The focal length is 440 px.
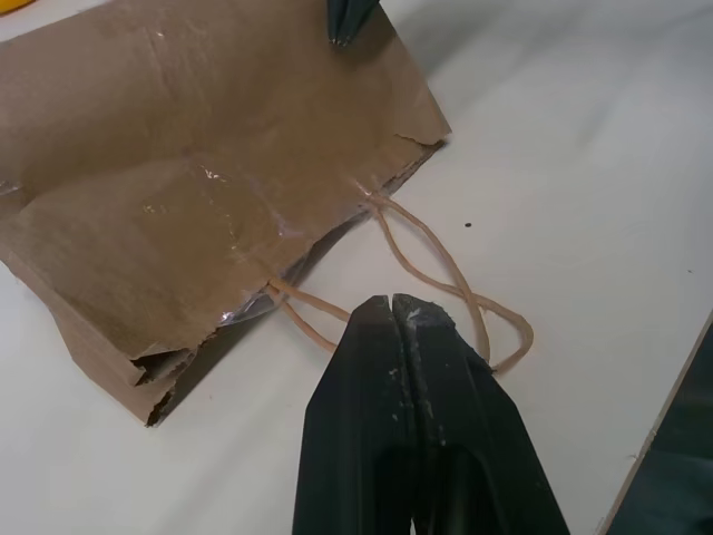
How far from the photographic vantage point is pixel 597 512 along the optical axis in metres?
0.140

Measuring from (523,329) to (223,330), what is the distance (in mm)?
120

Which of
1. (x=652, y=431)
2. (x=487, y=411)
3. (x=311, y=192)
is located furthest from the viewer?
(x=311, y=192)

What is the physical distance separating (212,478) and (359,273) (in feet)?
0.325

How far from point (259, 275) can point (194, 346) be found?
0.128ft

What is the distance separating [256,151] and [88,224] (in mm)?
76

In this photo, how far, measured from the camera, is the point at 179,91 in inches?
6.80

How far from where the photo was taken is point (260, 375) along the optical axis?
0.176m

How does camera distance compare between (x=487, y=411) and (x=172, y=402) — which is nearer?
(x=487, y=411)

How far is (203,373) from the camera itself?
0.177m

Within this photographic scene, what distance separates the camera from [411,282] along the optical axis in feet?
0.643

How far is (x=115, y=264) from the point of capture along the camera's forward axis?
15.8 cm

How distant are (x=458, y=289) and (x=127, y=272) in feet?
0.423

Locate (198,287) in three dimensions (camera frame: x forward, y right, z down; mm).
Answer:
(176, -64, 8)

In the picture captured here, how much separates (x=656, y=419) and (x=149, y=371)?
0.178m

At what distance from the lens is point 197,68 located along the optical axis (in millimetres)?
175

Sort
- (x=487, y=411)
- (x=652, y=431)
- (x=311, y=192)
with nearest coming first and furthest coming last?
(x=487, y=411) < (x=652, y=431) < (x=311, y=192)

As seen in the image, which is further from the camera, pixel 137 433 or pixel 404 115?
pixel 404 115

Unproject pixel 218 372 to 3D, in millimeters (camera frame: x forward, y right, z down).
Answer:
(177, -56, 42)

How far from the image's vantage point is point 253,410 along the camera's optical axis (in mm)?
169

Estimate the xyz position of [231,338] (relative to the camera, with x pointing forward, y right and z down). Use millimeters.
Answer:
(184, -53, 29)

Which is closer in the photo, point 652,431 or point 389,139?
point 652,431

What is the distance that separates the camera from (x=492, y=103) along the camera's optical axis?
27.1 centimetres
